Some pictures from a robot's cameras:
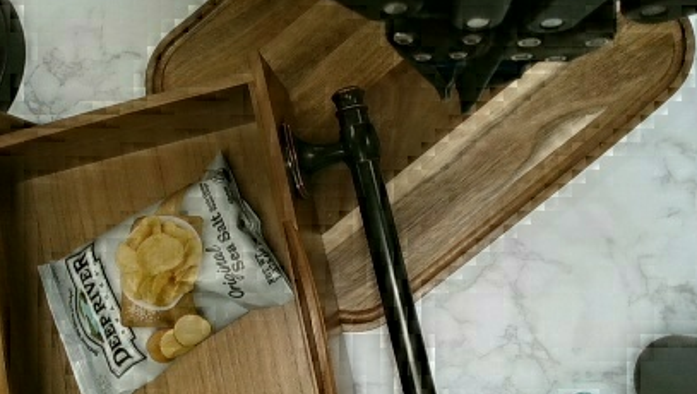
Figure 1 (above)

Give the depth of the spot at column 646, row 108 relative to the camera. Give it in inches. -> 16.8 inches.
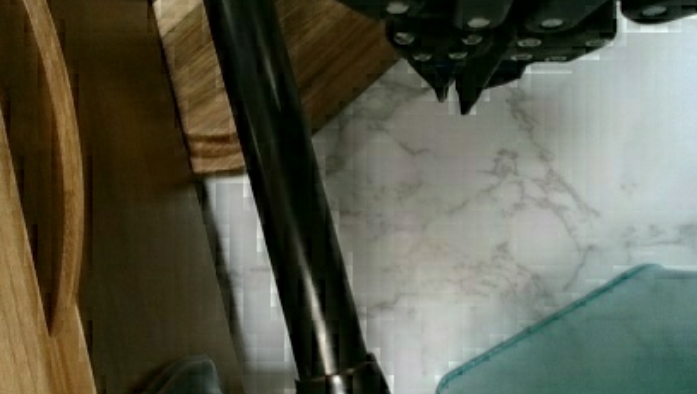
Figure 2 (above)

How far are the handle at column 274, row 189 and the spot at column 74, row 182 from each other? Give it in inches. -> 2.2 inches.
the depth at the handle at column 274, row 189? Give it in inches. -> 6.2 inches.
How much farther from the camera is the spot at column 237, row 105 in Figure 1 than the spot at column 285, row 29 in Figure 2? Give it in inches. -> 6.3 inches.
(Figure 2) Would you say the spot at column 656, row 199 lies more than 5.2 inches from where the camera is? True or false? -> True.
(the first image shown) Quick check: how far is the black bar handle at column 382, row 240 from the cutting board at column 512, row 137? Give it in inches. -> 6.0 inches.
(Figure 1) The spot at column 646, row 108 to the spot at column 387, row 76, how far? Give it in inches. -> 8.3 inches.
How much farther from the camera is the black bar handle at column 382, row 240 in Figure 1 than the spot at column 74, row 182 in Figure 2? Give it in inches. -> 8.3 inches.
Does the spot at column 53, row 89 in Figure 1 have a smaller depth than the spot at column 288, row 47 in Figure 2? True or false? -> False.
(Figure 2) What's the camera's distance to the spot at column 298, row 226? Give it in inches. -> 6.2 inches.
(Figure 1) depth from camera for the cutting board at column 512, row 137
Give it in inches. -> 17.0 inches.
